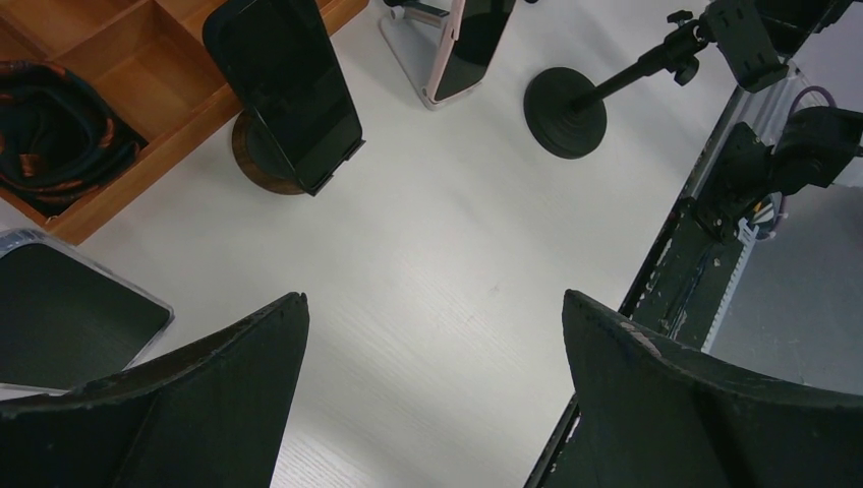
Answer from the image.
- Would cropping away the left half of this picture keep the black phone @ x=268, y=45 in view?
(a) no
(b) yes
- (a) no
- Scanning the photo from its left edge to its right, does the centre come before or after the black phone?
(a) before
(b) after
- (b) after
